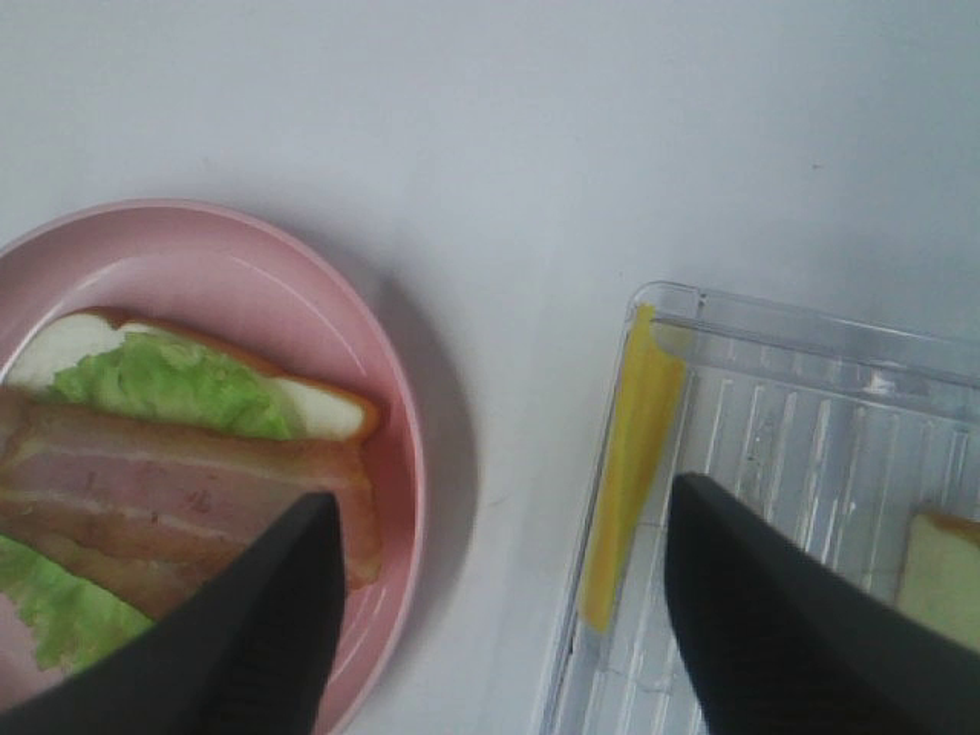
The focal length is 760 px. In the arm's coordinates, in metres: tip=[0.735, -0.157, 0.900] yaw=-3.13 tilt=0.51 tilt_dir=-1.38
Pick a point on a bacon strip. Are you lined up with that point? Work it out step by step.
Bacon strip: at (141, 506)
Spot straight below the gripper: (522, 485)
Gap right in the picture ≈ -0.124 m
Gap up in the picture ≈ -0.007 m
Picture right, in the arm's axes = (cos(yaw), sin(yaw)) = (cos(-3.13), sin(-3.13)) = (-1.000, -0.012)
Picture up, in the arm's axes = (-sin(yaw), cos(yaw)) = (0.012, -1.000)
Move = gap right * picture right + gap up * picture up = -0.124 * (-1.000, -0.012) + (-0.007) * (0.012, -1.000) = (0.124, 0.008) m
Goal = tip + move = (0.735, -0.157) + (0.124, 0.008) = (0.859, -0.149) m
Length of the move = sqrt(0.124^2 + 0.008^2) = 0.124 m
Lined up (within 0.02 m)? 0.124 >= 0.02, so no
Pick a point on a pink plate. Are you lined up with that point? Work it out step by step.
Pink plate: at (202, 267)
Spot straight below the gripper: (522, 485)
Gap right in the picture ≈ -0.117 m
Gap up in the picture ≈ 0.078 m
Picture right, in the arm's axes = (cos(yaw), sin(yaw)) = (cos(-3.13), sin(-3.13)) = (-1.000, -0.012)
Picture up, in the arm's axes = (-sin(yaw), cos(yaw)) = (0.012, -1.000)
Move = gap right * picture right + gap up * picture up = -0.117 * (-1.000, -0.012) + 0.078 * (0.012, -1.000) = (0.118, -0.077) m
Goal = tip + move = (0.735, -0.157) + (0.118, -0.077) = (0.853, -0.234) m
Length of the move = sqrt(0.118^2 + (-0.077)^2) = 0.141 m
Lined up (within 0.02 m)? 0.141 >= 0.02, so no
